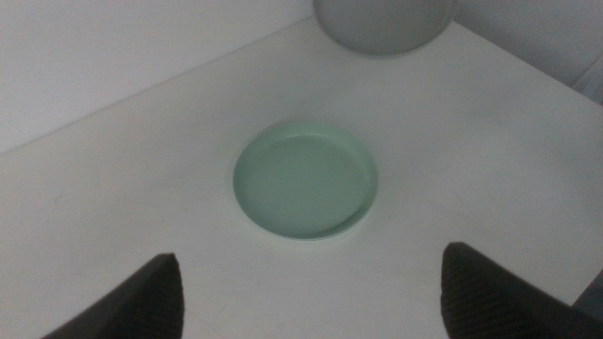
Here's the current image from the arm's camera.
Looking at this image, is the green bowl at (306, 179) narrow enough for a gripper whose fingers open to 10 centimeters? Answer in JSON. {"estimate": false}
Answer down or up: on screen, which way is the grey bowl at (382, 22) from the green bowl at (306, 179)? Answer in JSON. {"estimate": "up"}
